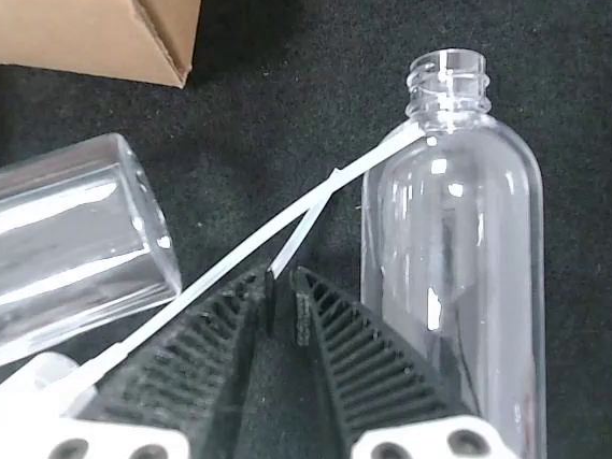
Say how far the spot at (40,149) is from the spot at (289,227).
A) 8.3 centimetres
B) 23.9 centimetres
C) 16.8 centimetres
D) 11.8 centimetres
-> A
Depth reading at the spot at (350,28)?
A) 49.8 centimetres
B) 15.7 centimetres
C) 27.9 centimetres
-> B
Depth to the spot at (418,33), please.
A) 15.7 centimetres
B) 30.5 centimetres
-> A
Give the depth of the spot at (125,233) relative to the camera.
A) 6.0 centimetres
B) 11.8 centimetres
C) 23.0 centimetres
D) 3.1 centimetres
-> B
